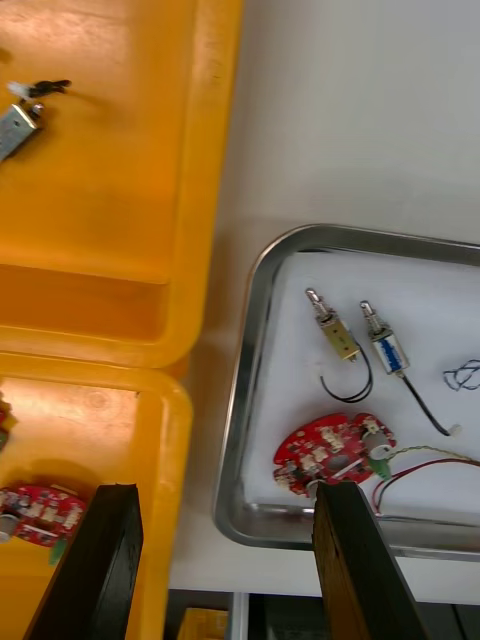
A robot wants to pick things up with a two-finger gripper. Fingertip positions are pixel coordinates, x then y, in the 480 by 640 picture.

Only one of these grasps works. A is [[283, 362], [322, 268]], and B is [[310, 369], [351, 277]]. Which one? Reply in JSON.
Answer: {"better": "B", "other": "slips"}

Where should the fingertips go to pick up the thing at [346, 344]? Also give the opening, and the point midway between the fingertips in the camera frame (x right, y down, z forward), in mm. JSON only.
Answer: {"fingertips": [[308, 339], [355, 310]], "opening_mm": 35, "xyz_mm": [66, 10, 256]}

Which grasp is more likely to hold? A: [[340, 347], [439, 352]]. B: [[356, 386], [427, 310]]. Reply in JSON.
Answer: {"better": "B", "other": "blocked"}

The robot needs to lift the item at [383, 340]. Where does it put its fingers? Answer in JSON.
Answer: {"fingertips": [[361, 360], [414, 337]]}

